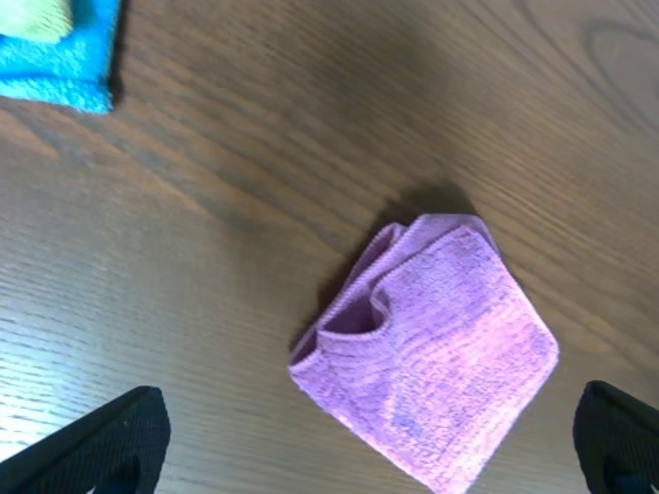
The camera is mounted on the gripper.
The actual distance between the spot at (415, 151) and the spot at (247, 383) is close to 18 cm.
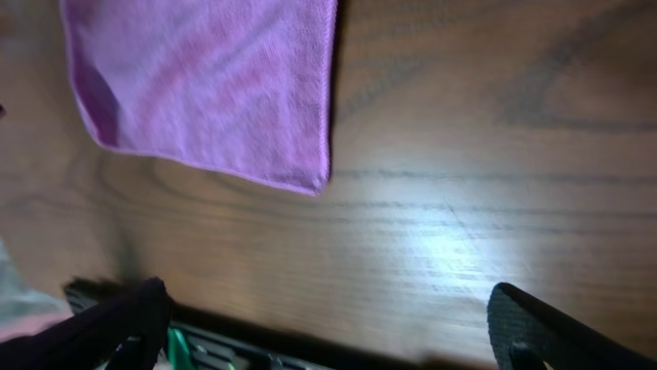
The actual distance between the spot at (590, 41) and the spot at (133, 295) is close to 19 cm.
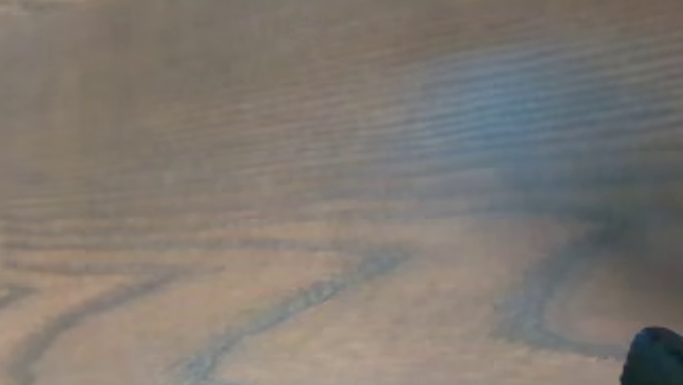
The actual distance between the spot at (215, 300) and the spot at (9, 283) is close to 12 cm.
